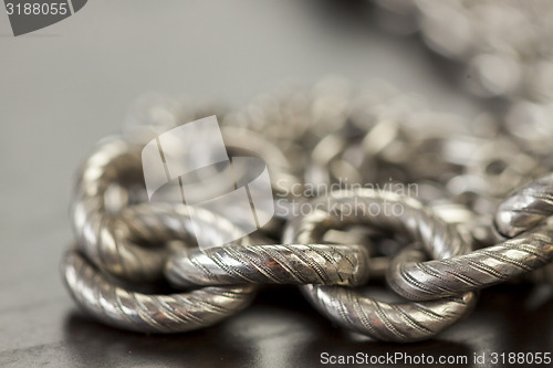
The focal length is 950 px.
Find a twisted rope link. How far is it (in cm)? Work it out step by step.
Location: (270, 264)
Opposite edges: (168, 266), (367, 264)
Apparent size = sqrt((367 - 168)^2 + (266 - 264)^2) = 199 px
True size: about 1.5 cm
Depth = focal length * true size / apparent size = 950 * 1.5 / 199 = 7.2 cm
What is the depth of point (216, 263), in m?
0.070
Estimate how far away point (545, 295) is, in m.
0.077
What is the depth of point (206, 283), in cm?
7.1
